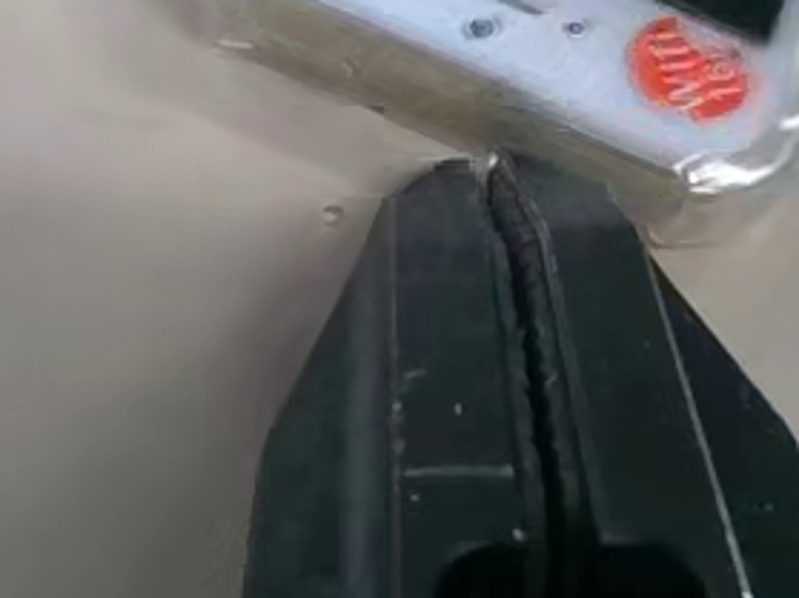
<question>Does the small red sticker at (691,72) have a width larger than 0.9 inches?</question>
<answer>No</answer>
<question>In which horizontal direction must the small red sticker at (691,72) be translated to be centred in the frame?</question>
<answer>Left</answer>
